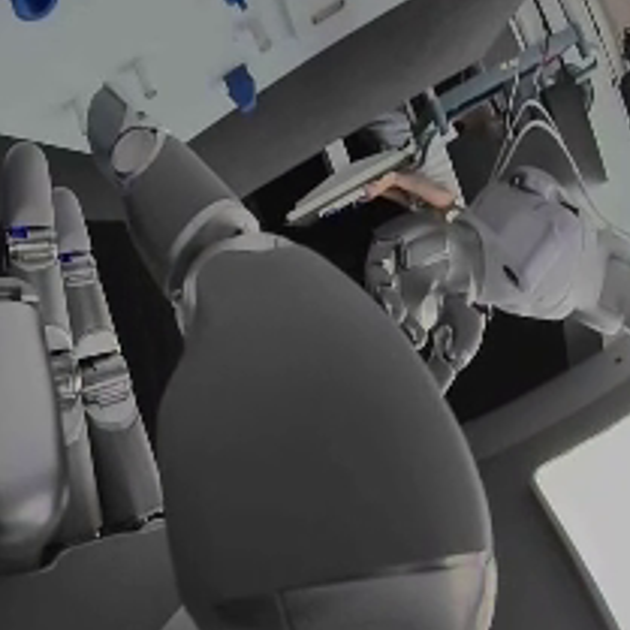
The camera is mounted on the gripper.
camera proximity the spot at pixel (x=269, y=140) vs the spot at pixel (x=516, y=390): the spot at pixel (x=269, y=140)
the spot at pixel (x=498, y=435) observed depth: 2862 millimetres
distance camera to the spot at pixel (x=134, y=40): 172 millimetres
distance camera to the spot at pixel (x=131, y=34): 166 millimetres
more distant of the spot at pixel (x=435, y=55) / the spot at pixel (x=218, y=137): the spot at pixel (x=435, y=55)
